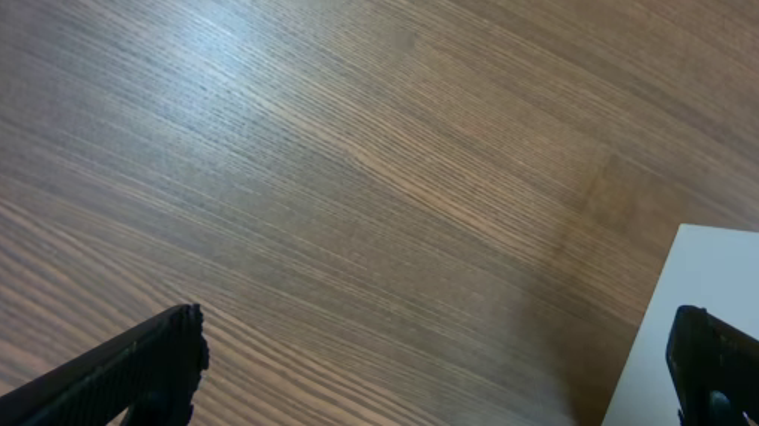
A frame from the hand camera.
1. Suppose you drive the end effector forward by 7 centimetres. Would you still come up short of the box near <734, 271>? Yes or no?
yes
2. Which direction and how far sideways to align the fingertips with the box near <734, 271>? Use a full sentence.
Laterally, the box near <734, 271> lies away from the gripper tips by 176 millimetres to the right.
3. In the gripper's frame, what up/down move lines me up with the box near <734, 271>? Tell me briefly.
It's 115 millimetres down in the gripper's frame.
